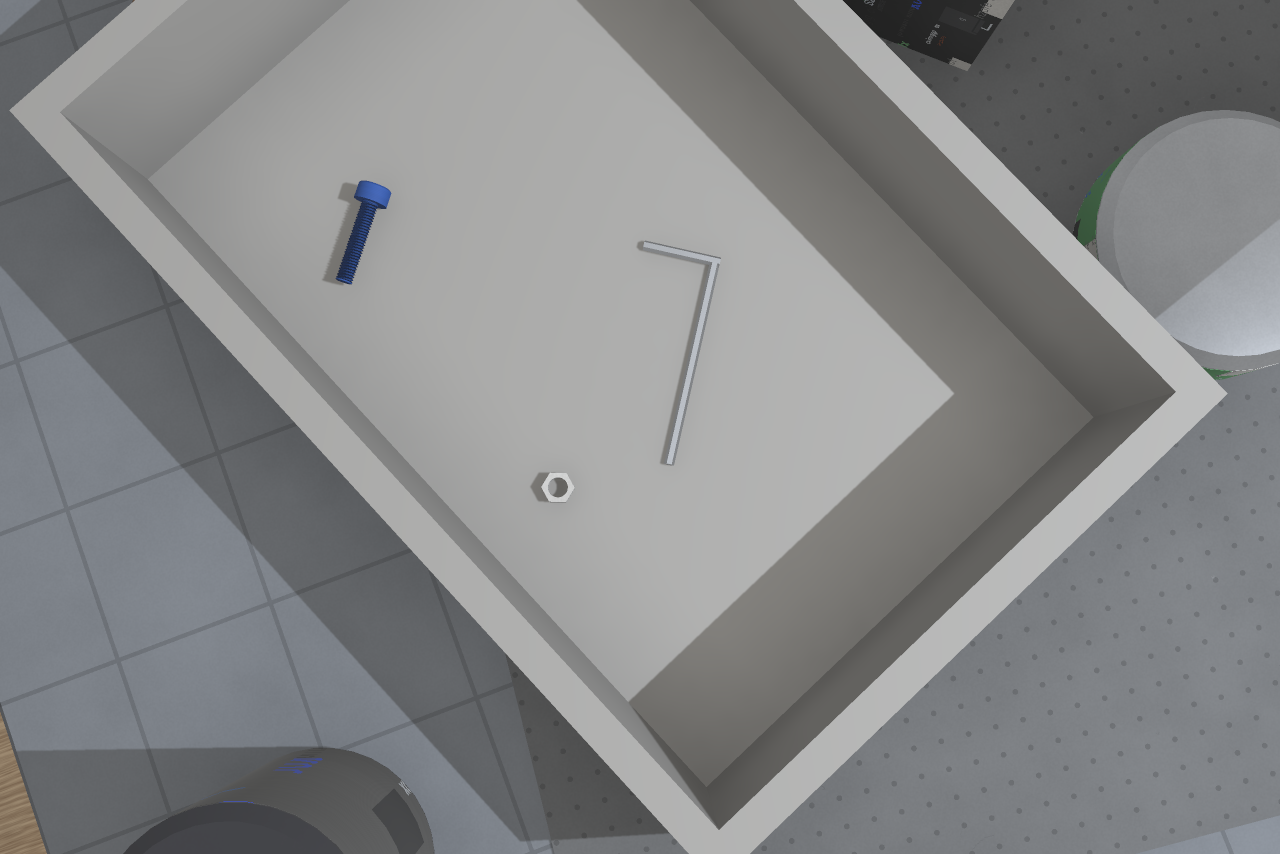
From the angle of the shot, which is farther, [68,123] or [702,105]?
[702,105]

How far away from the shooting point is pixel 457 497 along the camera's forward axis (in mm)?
464

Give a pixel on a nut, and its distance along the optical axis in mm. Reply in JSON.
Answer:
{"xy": [550, 480], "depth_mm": 459}

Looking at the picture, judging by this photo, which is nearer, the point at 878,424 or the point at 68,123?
the point at 68,123

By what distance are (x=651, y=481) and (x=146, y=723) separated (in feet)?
0.612

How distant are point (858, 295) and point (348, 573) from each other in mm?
196

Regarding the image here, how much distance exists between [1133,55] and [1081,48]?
18 millimetres

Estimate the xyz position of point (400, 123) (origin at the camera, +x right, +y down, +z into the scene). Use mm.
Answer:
(-82, -104, 476)

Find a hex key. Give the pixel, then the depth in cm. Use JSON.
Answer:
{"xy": [696, 335], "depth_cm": 46.6}

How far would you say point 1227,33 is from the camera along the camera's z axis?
482 mm

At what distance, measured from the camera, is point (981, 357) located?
46.8 cm

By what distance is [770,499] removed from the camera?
46.4cm

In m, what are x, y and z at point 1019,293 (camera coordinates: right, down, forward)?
(0.119, -0.042, 0.436)

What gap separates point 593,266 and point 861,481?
116 millimetres

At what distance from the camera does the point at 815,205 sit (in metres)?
0.473

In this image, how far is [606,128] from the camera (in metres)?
0.476

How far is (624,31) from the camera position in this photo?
47.9 centimetres

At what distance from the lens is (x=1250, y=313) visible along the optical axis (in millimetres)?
437

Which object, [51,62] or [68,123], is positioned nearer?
[68,123]
